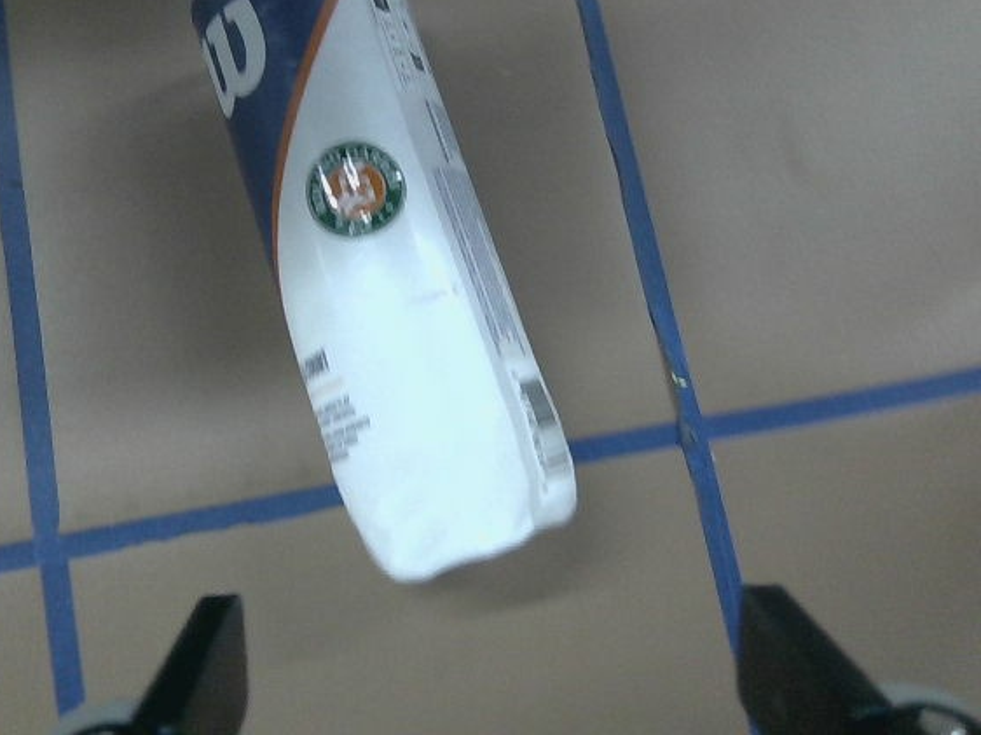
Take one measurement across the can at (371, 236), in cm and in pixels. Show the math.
Actual size: about 6.7 cm
Edge pixels: (276, 270), (477, 200)
Apparent size = sqrt((477 - 276)^2 + (270 - 200)^2) = 213 px
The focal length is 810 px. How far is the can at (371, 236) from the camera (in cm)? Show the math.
Distance = focal length * actual size / apparent size = 810 * 6.7 / 213 = 25.5 cm
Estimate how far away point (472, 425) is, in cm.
23.5
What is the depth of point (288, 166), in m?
0.250
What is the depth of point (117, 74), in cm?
32.1
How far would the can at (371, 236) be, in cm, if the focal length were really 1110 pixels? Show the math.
Distance = focal length * actual size / apparent size = 1110 * 6.7 / 213 = 34.9 cm
